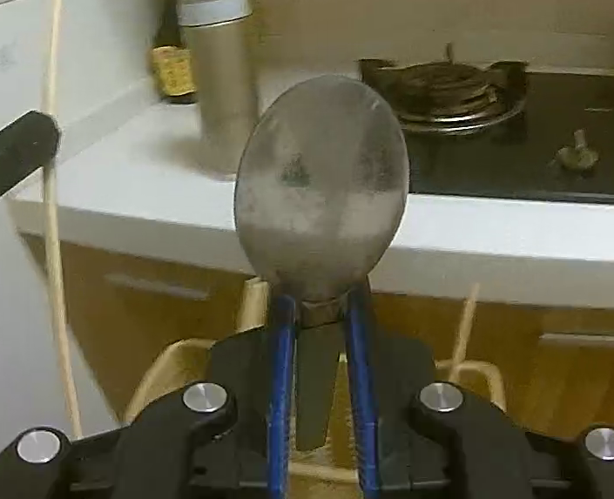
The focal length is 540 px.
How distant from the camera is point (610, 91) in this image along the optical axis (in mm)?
681

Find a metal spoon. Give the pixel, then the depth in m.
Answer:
(321, 188), 0.100 m

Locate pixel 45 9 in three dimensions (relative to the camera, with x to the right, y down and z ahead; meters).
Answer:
(-0.366, -0.318, 0.623)

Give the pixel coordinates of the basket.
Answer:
(185, 375)

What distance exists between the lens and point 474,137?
0.595m

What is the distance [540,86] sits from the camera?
2.366ft

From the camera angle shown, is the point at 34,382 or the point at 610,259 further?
the point at 34,382

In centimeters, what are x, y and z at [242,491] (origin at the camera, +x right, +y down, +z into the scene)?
(-1.0, 3.7, 7.4)

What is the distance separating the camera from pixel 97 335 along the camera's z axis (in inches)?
28.87

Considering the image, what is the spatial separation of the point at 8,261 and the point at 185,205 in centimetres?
29.4

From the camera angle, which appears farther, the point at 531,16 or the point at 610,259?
the point at 531,16

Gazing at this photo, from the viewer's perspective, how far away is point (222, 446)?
3.20 inches

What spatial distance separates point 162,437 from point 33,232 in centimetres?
65.2

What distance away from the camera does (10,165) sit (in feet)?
0.519

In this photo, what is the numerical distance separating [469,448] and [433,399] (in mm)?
12

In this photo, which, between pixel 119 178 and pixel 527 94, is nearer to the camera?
pixel 119 178

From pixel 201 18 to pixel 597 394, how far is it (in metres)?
0.558

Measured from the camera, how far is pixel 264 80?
922 mm

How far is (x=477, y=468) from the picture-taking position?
0.069 metres
